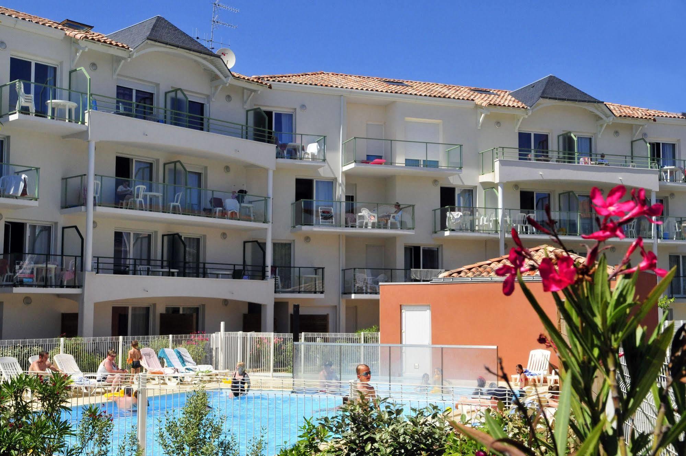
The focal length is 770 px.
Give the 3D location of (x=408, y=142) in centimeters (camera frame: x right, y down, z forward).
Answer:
(278, -363, 3288)

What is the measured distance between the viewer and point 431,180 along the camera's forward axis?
33438mm

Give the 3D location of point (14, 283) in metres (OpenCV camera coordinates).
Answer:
(-9.46, 1.60, 22.20)

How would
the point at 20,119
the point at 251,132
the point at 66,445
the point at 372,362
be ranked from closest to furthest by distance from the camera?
the point at 66,445 < the point at 372,362 < the point at 20,119 < the point at 251,132

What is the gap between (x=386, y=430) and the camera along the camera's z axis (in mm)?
7363

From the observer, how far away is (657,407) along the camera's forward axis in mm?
3529

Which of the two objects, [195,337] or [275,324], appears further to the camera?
[275,324]

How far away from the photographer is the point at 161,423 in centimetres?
1109

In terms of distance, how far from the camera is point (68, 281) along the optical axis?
76.7 ft

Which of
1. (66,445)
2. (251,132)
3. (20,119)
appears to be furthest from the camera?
(251,132)

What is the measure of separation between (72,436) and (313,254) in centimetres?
2226

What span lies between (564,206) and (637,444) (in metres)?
33.7

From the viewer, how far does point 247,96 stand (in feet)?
99.9

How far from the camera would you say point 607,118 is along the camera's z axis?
35688 millimetres

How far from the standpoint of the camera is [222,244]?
96.9ft

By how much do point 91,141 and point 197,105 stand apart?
5.91m

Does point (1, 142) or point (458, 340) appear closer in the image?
point (458, 340)

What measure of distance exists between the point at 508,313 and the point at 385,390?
9.20 metres

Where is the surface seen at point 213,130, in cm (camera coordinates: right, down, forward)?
(-490, -369, 2916)

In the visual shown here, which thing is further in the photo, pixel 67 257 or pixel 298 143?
pixel 298 143

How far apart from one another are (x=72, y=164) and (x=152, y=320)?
20.2ft

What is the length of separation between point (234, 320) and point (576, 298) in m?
27.1

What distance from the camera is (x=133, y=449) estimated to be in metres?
8.99
